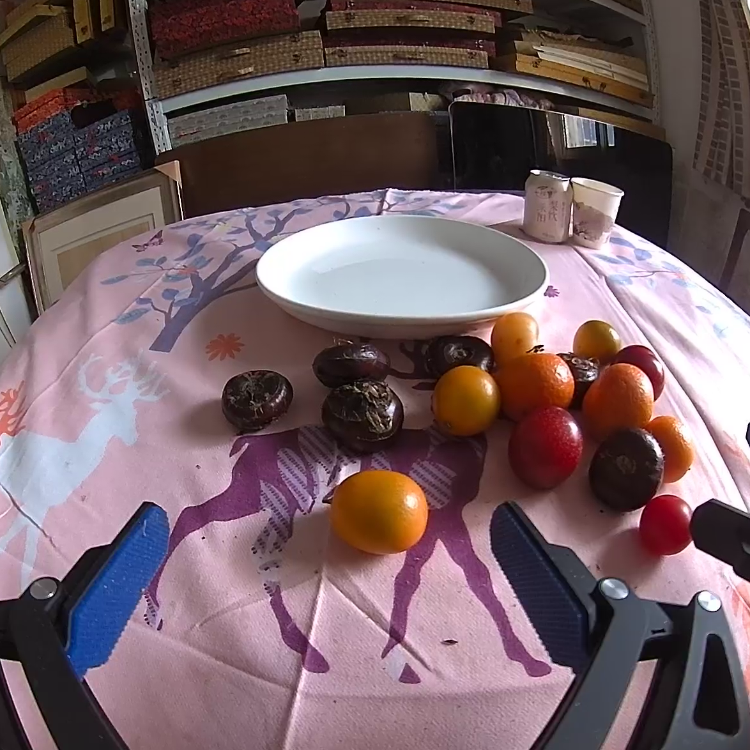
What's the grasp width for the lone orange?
1.6 in
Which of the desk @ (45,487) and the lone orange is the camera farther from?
the desk
